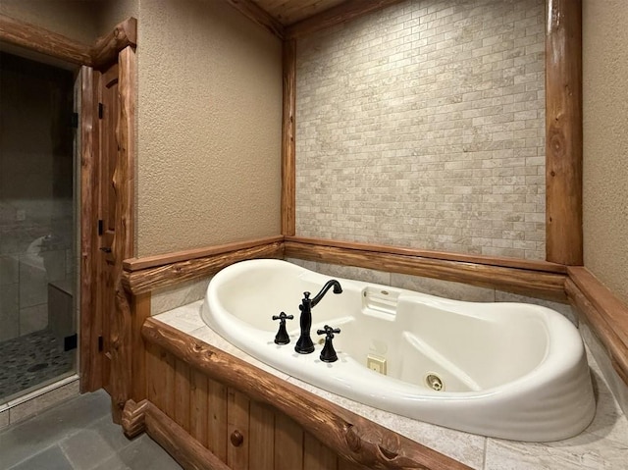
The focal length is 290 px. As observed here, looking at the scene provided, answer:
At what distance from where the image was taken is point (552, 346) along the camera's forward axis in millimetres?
957

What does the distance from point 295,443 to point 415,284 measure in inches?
47.1

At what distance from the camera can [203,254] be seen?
181 cm

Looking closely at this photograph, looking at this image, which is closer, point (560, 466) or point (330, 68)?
point (560, 466)

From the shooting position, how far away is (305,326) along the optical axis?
3.99 ft

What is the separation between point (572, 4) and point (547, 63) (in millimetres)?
263

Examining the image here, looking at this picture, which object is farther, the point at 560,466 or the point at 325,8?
the point at 325,8

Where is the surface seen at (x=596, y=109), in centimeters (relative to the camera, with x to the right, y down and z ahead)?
(115, -51, 117)

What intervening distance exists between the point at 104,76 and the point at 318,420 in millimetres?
2204

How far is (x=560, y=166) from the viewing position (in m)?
1.42

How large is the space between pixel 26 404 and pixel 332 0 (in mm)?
3226

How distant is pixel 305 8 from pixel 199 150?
4.58 feet

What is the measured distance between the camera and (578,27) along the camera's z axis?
4.53ft

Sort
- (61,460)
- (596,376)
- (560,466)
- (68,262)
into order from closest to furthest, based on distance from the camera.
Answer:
(560,466) → (596,376) → (61,460) → (68,262)

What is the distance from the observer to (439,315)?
152cm

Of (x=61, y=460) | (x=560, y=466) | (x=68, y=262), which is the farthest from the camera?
(x=68, y=262)

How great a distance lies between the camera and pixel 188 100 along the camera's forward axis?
1.73m

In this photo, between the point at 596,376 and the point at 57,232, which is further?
the point at 57,232

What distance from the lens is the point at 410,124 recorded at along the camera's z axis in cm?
185

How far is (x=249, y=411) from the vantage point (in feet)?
3.63

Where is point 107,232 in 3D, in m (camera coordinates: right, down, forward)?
(-1.27, -0.02, 1.76)

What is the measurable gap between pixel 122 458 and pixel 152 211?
1.24 meters

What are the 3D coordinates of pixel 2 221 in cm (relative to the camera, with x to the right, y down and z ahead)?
(-253, -11, 231)
